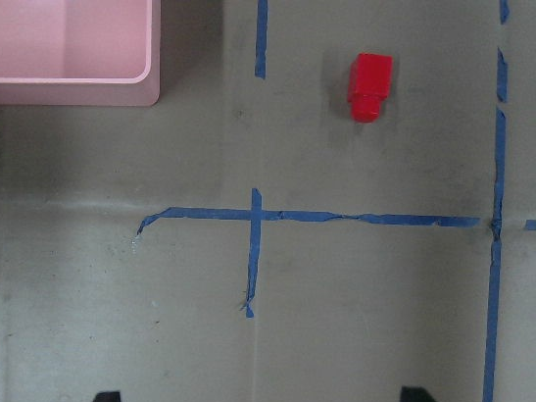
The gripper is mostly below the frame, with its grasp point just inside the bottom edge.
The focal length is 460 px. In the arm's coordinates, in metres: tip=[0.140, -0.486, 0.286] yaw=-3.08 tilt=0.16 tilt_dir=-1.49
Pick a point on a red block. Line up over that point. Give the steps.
Red block: at (371, 69)
Where the gripper would land: (239, 307)
Error right in the picture ~ 0.126 m
Error up in the picture ~ 0.218 m
Picture right, in the arm's axes = (cos(yaw), sin(yaw)) = (cos(-3.08), sin(-3.08)) = (-0.998, -0.062)
Picture up, in the arm's axes = (-sin(yaw), cos(yaw)) = (0.062, -0.998)
Move = error right * picture right + error up * picture up = 0.126 * (-0.998, -0.062) + 0.218 * (0.062, -0.998) = (-0.112, -0.225) m
Target = tip + move = (0.140, -0.486) + (-0.112, -0.225) = (0.028, -0.711) m
Distance to move = sqrt((-0.112)**2 + (-0.225)**2) = 0.251 m
Lined up before the move (within 0.02 m)? 0.251 >= 0.02, so no
